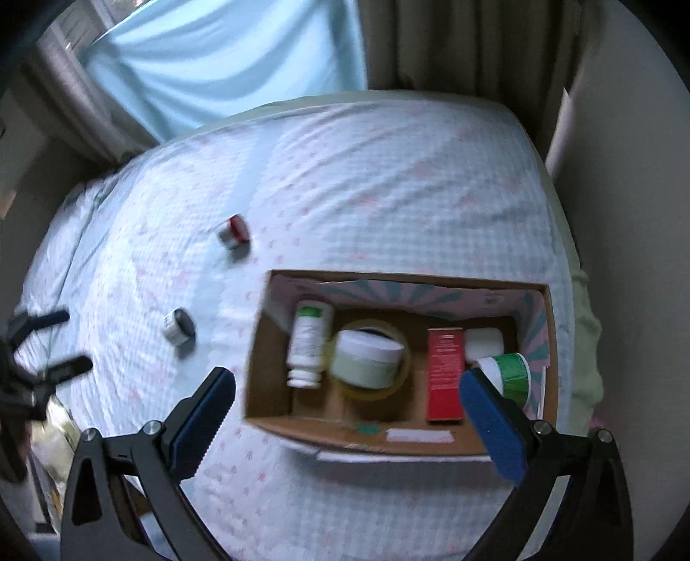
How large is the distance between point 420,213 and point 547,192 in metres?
0.252

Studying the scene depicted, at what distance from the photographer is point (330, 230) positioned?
1.268 feet

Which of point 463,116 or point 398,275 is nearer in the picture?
point 398,275

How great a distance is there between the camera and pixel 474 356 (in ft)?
0.893

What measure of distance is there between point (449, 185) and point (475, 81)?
353mm

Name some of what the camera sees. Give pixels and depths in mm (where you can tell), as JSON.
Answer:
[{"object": "white bottle", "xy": [308, 342], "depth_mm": 296}, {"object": "pale green jar", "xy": [367, 358], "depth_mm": 253}, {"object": "red carton", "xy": [444, 373], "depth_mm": 262}, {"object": "blue curtain", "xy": [224, 56]}, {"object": "green-labelled jar", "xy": [507, 370]}, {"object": "cardboard box", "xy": [276, 414]}]

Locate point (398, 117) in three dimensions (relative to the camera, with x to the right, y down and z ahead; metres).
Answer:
(0.115, -0.358, 0.462)

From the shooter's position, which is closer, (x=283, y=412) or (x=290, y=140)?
(x=283, y=412)

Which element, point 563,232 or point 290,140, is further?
point 290,140

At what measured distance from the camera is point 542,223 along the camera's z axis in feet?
1.052

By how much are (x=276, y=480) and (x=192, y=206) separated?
533mm

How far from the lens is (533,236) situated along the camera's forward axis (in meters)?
0.316

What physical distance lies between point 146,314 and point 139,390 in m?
0.149

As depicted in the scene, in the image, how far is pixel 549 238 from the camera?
1.015 ft

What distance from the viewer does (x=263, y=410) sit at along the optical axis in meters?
0.264

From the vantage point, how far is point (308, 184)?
1.423ft

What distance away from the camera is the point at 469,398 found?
94mm

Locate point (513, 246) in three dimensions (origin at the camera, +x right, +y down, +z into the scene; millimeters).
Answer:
(239, -60, 317)
